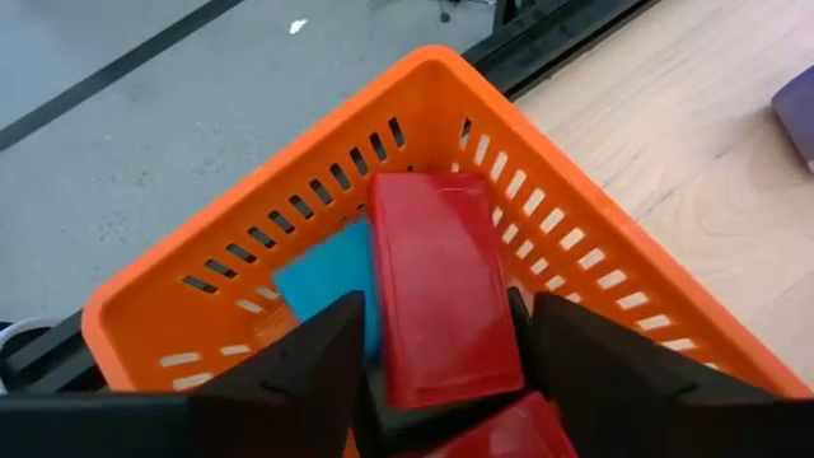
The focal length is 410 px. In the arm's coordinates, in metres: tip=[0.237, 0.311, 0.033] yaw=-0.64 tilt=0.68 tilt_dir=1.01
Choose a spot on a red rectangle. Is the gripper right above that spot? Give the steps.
Red rectangle: pixel (439, 286)
Where the gripper would land: (448, 305)
Gap right in the picture ~ -0.002 m
Gap up in the picture ~ 0.004 m
Picture right, in the arm's axes = (cos(yaw), sin(yaw)) = (cos(-0.64), sin(-0.64)) = (0.802, -0.597)
Picture up, in the arm's axes = (-sin(yaw), cos(yaw)) = (0.597, 0.802)
Move = gap right * picture right + gap up * picture up = -0.002 * (0.802, -0.597) + 0.004 * (0.597, 0.802) = (0.001, 0.004) m
Target = tip + move = (0.237, 0.311) + (0.001, 0.004) = (0.238, 0.315) m
Distance to move = sqrt(0.001**2 + 0.004**2) = 0.004 m
Lined up (within 0.02 m)? 0.004 < 0.02, so yes
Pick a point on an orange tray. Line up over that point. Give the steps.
Orange tray: pixel (230, 256)
Where the gripper would land: (448, 305)
Gap right in the picture ~ -0.057 m
Gap up in the picture ~ 0.013 m
Picture right, in the arm's axes = (cos(yaw), sin(yaw)) = (cos(-0.64), sin(-0.64)) = (0.802, -0.597)
Picture up, in the arm's axes = (-sin(yaw), cos(yaw)) = (0.597, 0.802)
Move = gap right * picture right + gap up * picture up = -0.057 * (0.802, -0.597) + 0.013 * (0.597, 0.802) = (-0.038, 0.044) m
Target = tip + move = (0.237, 0.311) + (-0.038, 0.044) = (0.199, 0.355) m
Distance to move = sqrt((-0.038)**2 + 0.044**2) = 0.058 m
Lined up before moving (within 0.02 m)? 0.058 >= 0.02, so no
